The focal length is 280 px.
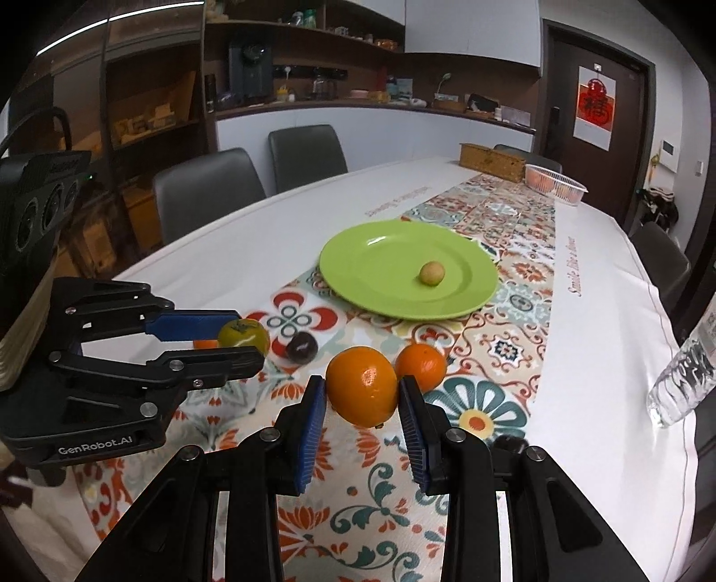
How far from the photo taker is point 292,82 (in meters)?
1.218

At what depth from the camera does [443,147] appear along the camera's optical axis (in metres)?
1.749

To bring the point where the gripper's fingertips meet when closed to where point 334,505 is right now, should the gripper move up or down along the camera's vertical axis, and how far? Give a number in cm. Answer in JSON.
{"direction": "down", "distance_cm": 8.9}

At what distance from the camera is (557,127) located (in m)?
1.421

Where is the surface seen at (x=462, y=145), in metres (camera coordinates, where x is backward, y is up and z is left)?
(-0.890, 0.636, -0.392)

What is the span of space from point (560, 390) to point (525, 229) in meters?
0.392

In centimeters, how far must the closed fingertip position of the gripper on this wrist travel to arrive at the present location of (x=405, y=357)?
7.9

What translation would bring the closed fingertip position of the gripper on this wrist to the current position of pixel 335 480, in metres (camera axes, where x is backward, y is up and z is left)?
(-0.028, -0.078, 0.019)

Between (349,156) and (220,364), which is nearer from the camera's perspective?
(220,364)

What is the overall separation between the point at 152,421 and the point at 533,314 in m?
0.351

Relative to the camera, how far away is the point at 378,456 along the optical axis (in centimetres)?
17.1

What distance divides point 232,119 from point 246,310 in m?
0.945

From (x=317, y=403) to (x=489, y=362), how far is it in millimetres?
193

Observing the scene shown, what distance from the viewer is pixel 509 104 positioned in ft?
4.687

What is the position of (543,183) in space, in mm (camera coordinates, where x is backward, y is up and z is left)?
(-754, 445, -645)

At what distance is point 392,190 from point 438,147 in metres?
1.566

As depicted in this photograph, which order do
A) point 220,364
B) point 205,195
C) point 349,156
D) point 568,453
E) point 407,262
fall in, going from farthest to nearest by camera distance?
1. point 349,156
2. point 205,195
3. point 407,262
4. point 568,453
5. point 220,364

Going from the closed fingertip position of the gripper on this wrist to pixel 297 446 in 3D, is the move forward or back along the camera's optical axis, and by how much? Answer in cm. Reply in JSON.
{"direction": "back", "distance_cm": 5.6}

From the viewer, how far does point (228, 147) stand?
830mm

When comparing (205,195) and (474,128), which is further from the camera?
(474,128)

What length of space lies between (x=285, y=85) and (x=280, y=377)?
5.698ft

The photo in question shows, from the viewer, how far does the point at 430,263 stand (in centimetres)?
30.6

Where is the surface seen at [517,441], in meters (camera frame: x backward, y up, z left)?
(-0.152, -0.091, -0.106)

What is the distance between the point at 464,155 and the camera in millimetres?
906

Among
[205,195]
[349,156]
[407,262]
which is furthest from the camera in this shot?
[349,156]

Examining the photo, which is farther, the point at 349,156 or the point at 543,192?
the point at 349,156

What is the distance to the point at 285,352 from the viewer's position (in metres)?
0.227
